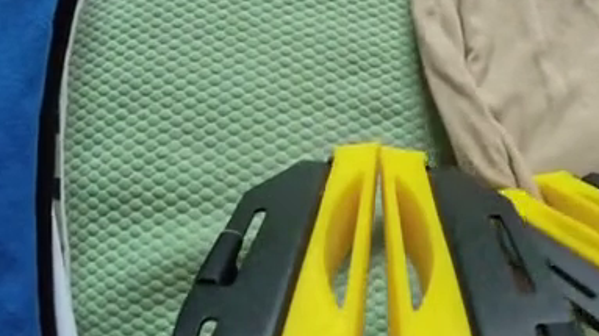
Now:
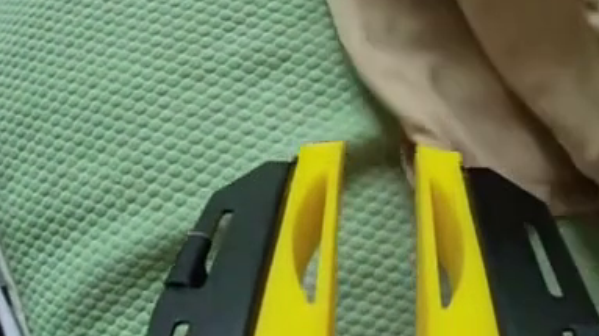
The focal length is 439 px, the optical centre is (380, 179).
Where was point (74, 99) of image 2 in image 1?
[191, 89]
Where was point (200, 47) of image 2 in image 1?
[325, 81]
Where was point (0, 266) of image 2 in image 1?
[62, 225]
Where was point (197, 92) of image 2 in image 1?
[315, 120]
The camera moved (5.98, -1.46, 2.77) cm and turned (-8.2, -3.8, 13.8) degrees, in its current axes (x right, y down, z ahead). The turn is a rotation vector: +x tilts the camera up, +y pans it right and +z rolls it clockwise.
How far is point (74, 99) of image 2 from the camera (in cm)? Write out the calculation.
In image 1: (191, 89)
Lens distortion: too large to triangulate
Depth by eye: about 19.5 cm
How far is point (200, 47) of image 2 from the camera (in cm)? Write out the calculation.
In image 1: (325, 81)
Lens distortion: too large to triangulate
Depth by eye: about 20.4 cm
